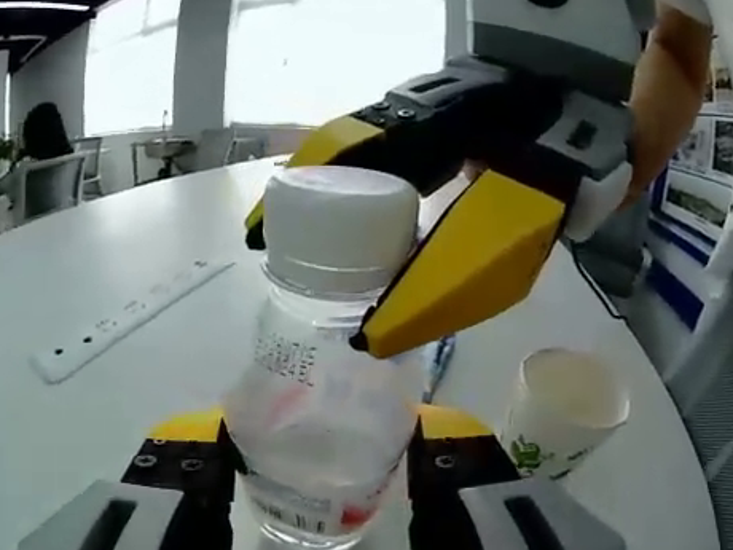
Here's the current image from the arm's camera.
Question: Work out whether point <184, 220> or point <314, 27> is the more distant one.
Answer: Point <314, 27>

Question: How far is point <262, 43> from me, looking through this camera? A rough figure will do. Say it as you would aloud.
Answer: Eighty-six inches

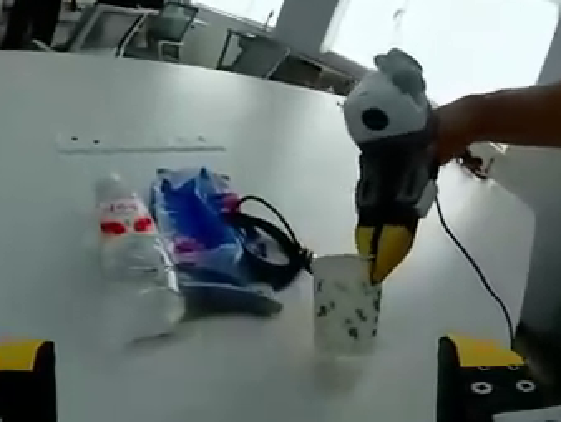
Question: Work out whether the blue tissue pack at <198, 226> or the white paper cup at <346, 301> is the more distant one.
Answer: The blue tissue pack

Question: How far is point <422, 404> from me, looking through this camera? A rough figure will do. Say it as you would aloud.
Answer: Eleven inches

